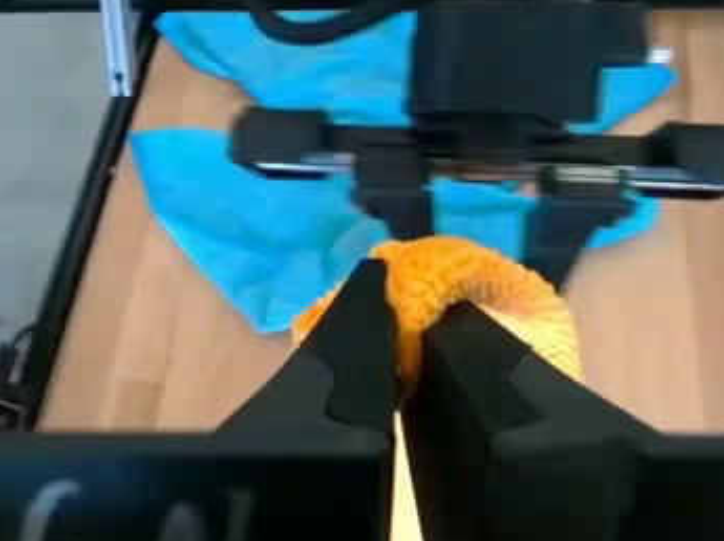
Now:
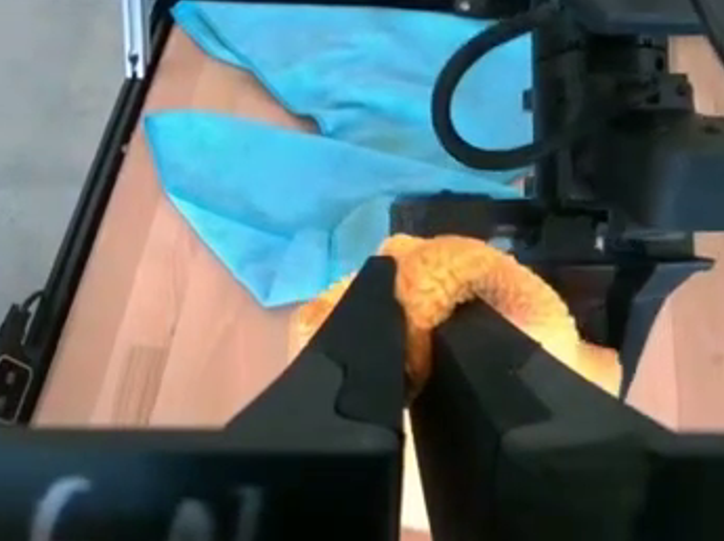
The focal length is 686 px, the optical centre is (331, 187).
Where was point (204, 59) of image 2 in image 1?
[191, 73]
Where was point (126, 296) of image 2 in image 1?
[119, 326]
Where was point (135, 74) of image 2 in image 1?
[121, 92]
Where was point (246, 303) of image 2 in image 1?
[242, 329]
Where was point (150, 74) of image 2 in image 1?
[136, 92]
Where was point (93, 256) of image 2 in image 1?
[83, 285]
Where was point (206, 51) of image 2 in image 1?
[193, 64]
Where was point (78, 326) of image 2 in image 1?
[70, 359]
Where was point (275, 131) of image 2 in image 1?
hidden
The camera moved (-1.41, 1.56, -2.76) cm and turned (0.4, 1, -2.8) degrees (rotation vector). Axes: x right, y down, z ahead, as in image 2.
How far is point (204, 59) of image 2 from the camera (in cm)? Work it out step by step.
Same point in image 1: (191, 73)
Lens distortion: small
Without the rotation = (191, 73) rotated by (-0.4, -1, 2.8) degrees = (184, 70)
Parallax in x = 184 - 204 = -20 px
Pixels from centre = 184 - 331 = -147 px
Depth = (focal length · move right - pixels from centre · move ahead) / parallax = (686 · (-1.41) - (-147) · (-2.76)) / (-20) = (-967.26 - 405.72) / (-20) = -1372.98 / (-20) = 68.6 cm
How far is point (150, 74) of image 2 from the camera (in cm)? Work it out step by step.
Same point in image 1: (136, 92)
Lens distortion: small
Without the rotation = (136, 92) rotated by (-0.4, -1, 2.8) degrees = (128, 87)
Parallax in x = 128 - 150 = -22 px
Pixels from centre = 128 - 331 = -203 px
Depth = (focal length · move right - pixels from centre · move ahead) / parallax = (686 · (-1.41) - (-203) · (-2.76)) / (-22) = (-967.26 - 560.28) / (-22) = -1527.54 / (-22) = 69.4 cm
